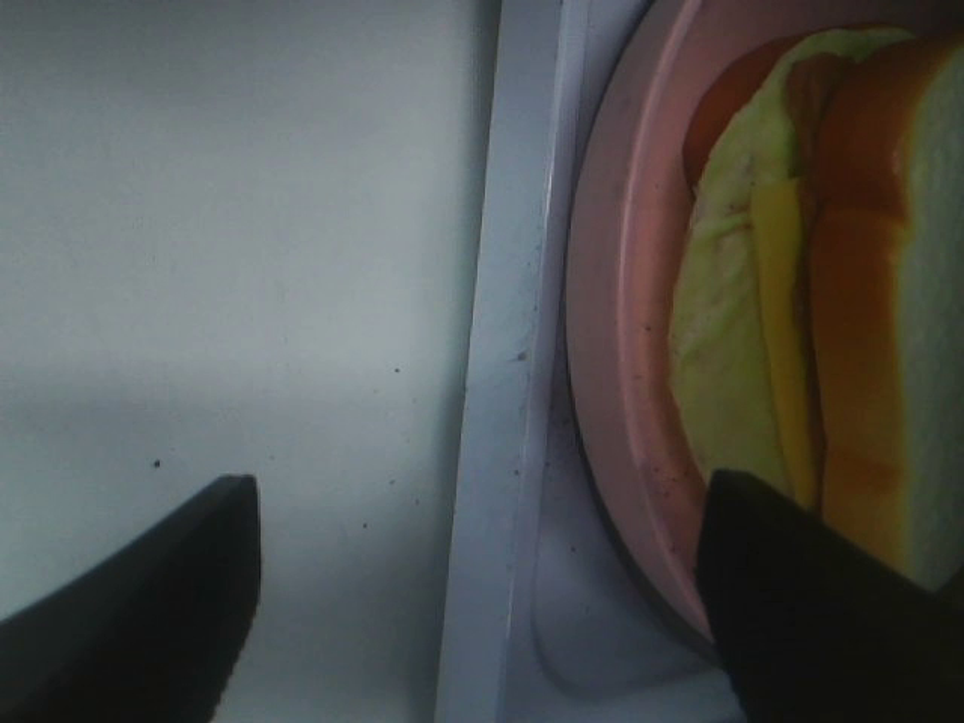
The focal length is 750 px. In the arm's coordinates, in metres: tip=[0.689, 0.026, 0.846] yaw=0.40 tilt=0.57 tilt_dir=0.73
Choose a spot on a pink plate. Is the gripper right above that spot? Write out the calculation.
Pink plate: pixel (616, 378)
Going straight down, the gripper lands at: (288, 392)
Gap right in the image ≈ 0.052 m
Gap up in the image ≈ 0.013 m
Image right, in the arm's axes = (cos(yaw), sin(yaw)) = (cos(0.40), sin(0.40)) = (0.921, 0.389)
Image up, in the arm's axes = (-sin(yaw), cos(yaw)) = (-0.389, 0.921)
Move = gap right × image right + gap up × image up = 0.052 × (0.921, 0.389) + 0.013 × (-0.389, 0.921) = (0.043, 0.032) m
New position = tip + move = (0.689, 0.026) + (0.043, 0.032) = (0.732, 0.058) m
Length of the move = √(0.043² + 0.032²) = 0.054 m
Lined up (within 0.02 m)? 0.054 ≥ 0.02, so no
